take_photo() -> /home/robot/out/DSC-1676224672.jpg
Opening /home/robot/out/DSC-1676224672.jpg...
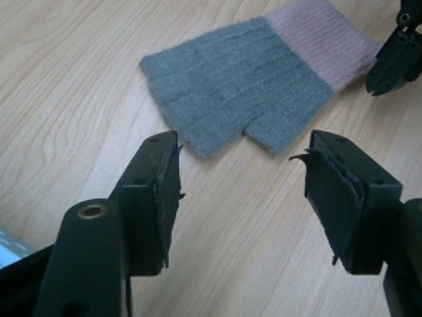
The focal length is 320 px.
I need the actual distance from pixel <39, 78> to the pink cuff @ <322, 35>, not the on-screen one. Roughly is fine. 22cm.
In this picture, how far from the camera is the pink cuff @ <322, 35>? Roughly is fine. 26cm.
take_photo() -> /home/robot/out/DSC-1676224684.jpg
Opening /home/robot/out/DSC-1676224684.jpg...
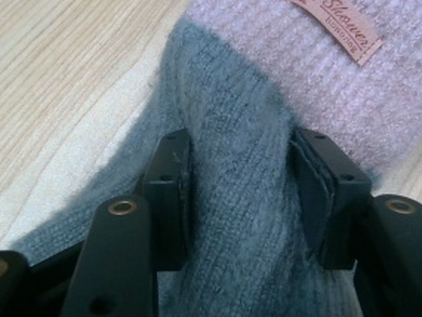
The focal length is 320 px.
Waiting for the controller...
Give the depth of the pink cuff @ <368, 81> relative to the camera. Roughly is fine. 11cm.
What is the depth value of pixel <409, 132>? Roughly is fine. 11cm.
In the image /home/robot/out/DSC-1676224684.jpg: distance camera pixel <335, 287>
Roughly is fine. 9cm.
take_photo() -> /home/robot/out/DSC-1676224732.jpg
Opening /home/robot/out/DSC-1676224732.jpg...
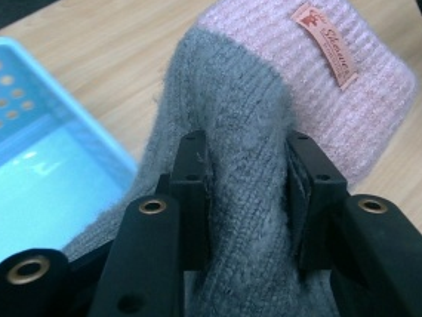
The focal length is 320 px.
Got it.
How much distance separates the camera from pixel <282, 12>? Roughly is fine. 12cm.
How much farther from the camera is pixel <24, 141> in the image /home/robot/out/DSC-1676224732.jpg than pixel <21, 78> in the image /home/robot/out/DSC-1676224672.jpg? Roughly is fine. 6cm.
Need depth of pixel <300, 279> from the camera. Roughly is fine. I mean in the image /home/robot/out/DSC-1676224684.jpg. 9cm.
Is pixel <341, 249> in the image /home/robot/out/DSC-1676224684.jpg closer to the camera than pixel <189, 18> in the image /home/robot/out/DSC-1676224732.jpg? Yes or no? Yes.
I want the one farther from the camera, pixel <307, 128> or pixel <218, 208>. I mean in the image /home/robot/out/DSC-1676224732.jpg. Pixel <307, 128>.
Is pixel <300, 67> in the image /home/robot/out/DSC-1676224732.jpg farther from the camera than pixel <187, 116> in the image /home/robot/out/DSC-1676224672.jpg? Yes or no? No.
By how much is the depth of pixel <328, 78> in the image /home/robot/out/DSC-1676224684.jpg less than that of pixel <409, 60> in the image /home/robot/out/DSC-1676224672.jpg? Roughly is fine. 8cm.
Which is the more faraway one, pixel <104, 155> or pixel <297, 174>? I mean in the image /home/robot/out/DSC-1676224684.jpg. Pixel <104, 155>.
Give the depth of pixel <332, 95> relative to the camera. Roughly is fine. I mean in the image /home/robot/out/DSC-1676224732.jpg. 12cm.
